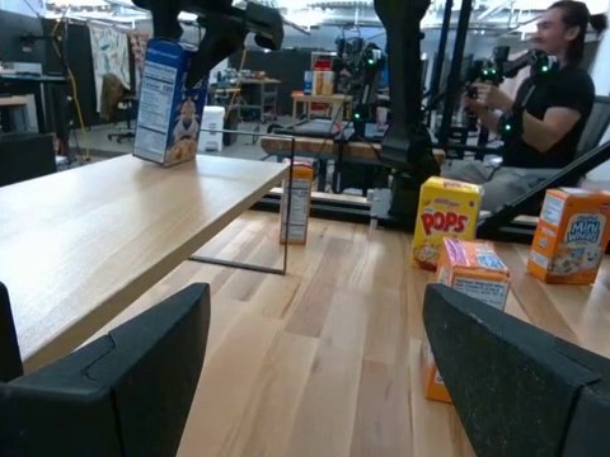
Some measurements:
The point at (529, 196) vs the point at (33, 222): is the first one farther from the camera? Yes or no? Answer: yes
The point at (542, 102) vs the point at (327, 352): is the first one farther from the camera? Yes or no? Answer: yes
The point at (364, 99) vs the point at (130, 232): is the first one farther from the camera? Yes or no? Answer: yes
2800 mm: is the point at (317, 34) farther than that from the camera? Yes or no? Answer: yes
